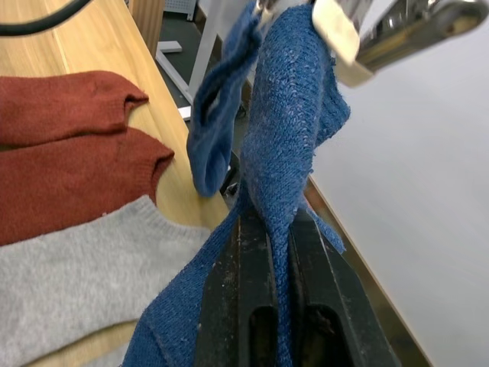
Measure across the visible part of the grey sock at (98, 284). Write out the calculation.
True size ≈ 7.4 cm
Opposite edges: (78, 226), (113, 324)
Size in the image = sqrt((113 - 78)^2 + (324 - 226)^2) = 104 px
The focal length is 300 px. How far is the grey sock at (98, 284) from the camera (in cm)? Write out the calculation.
Depth = focal length * true size / size in the image = 300 * 7.4 / 104 = 21.3 cm
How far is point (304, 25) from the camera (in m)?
0.080
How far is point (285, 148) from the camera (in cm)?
7.6
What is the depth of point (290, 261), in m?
0.069
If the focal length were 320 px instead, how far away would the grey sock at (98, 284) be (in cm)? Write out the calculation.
Depth = focal length * true size / size in the image = 320 * 7.4 / 104 = 22.8 cm
